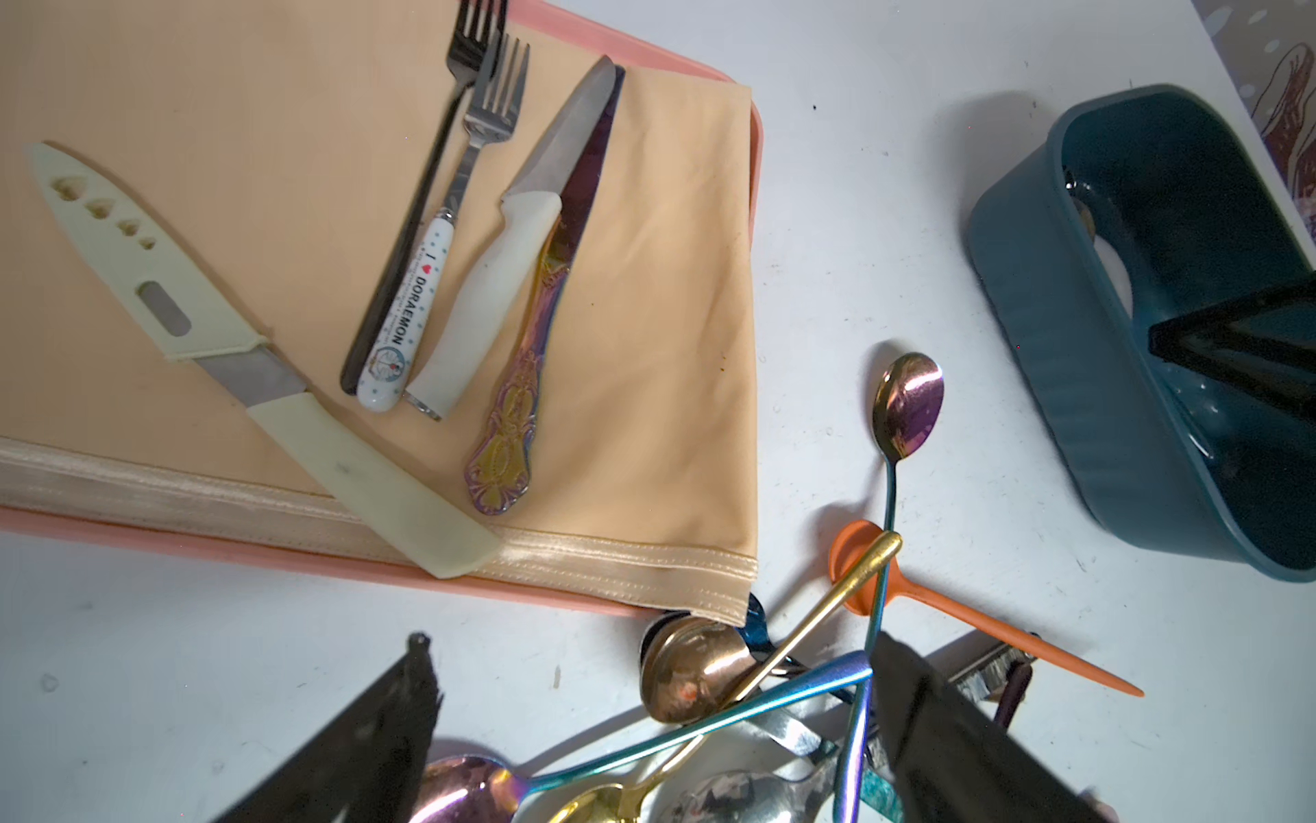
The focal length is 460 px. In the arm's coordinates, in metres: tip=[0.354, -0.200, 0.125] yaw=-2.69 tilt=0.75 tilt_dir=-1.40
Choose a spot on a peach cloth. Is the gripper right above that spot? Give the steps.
Peach cloth: at (214, 214)
Where the gripper would land: (594, 595)
Gap right in the picture ~ -0.161 m
Gap up in the picture ~ 0.144 m
Picture right, in the arm's axes = (cos(yaw), sin(yaw)) = (cos(-2.69), sin(-2.69)) = (-0.900, -0.436)
Picture up, in the arm's axes = (-sin(yaw), cos(yaw)) = (0.436, -0.900)
Move = gap right * picture right + gap up * picture up = -0.161 * (-0.900, -0.436) + 0.144 * (0.436, -0.900) = (0.208, -0.059) m
Goal = tip + move = (0.354, -0.200) + (0.208, -0.059) = (0.562, -0.259) m
Distance to move = sqrt(0.208**2 + (-0.059)**2) = 0.216 m
Lined up (within 0.02 m)? 0.216 >= 0.02, so no
